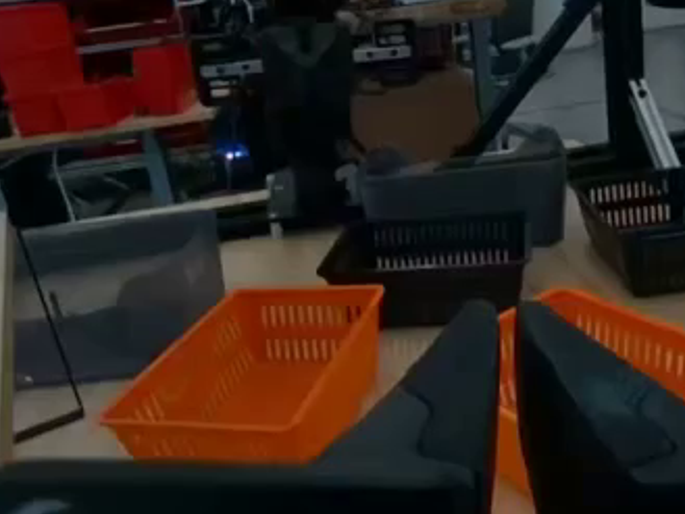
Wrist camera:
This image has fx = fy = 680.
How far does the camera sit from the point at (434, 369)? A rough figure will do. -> 0.08 m.
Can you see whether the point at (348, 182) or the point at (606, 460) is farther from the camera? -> The point at (348, 182).
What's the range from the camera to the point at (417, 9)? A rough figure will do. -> 2.30 m.
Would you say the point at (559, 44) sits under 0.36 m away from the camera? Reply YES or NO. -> NO.
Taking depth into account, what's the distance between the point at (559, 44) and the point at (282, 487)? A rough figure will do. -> 0.76 m.
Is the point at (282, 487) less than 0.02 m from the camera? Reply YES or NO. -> NO.
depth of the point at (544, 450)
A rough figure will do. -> 0.08 m.
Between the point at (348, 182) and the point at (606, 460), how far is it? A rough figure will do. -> 0.71 m.
